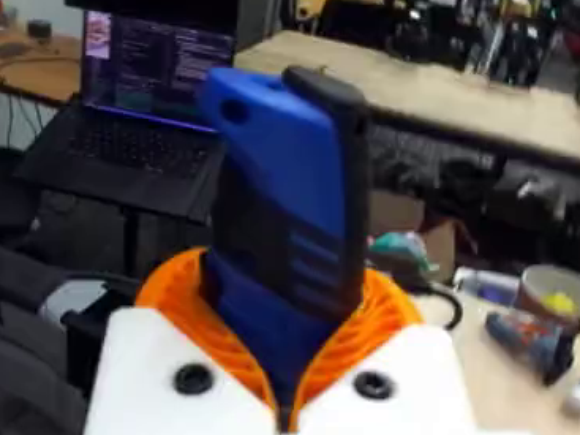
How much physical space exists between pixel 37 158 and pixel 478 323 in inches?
31.64

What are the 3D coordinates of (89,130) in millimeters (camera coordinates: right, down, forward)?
(-391, -169, 1111)

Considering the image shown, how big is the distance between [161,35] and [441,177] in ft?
6.001

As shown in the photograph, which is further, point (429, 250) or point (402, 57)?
point (402, 57)

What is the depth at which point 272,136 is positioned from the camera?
15.6 centimetres

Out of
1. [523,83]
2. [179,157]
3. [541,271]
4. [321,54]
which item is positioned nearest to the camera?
[541,271]

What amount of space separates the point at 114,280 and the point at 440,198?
91.07 inches

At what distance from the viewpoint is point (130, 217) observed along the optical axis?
1.177 meters

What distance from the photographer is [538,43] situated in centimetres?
252.7

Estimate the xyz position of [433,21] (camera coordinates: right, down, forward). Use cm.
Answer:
(97.9, -134.2, 398.9)

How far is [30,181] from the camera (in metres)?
1.011

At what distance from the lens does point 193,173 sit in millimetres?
1059

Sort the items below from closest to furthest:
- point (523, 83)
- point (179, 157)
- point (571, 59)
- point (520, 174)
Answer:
point (179, 157)
point (523, 83)
point (520, 174)
point (571, 59)

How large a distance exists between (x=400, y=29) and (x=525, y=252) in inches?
42.97

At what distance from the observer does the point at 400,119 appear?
77.82 inches

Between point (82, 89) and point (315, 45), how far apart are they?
1620 mm

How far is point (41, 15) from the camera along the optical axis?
95.72 inches

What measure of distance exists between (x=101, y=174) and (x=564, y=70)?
5.574 meters

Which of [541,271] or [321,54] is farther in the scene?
[321,54]

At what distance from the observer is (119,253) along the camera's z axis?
224.0 centimetres

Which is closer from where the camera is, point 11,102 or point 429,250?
point 429,250

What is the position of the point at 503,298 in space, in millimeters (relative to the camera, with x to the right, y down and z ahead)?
(385, 146, 1062)

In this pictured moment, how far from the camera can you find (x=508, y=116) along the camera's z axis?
2.166 metres
